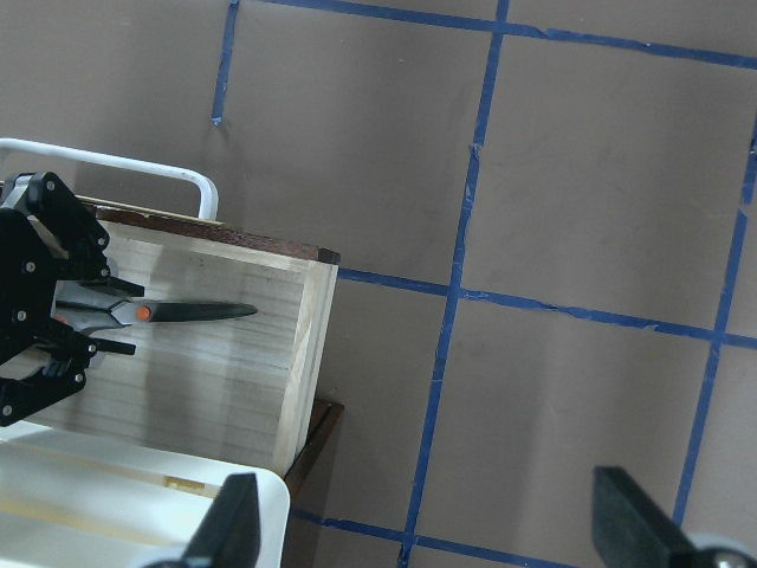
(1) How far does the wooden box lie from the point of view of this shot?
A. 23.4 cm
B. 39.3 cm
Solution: B.
